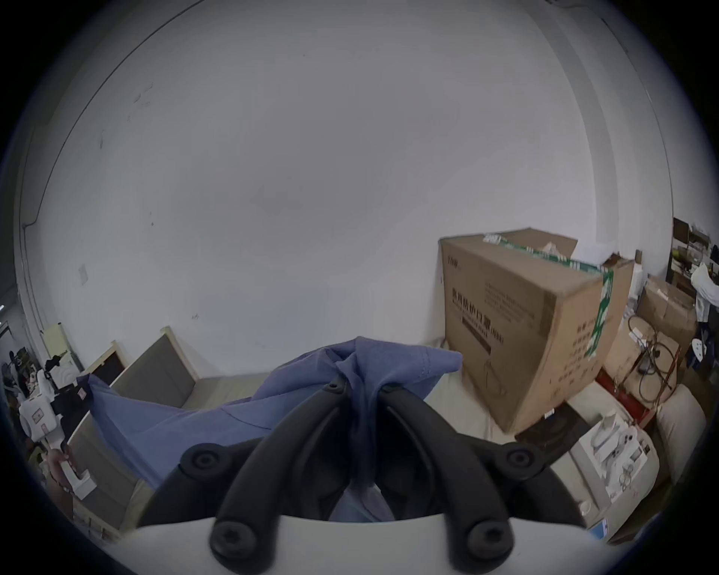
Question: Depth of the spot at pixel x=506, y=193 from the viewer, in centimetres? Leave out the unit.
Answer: 79.5

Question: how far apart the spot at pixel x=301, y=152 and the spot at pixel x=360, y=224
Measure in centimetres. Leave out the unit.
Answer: 37.9

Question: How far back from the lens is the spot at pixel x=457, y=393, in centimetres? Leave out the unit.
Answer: 69.4

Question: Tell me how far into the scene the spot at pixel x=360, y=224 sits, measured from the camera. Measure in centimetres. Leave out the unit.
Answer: 82.7

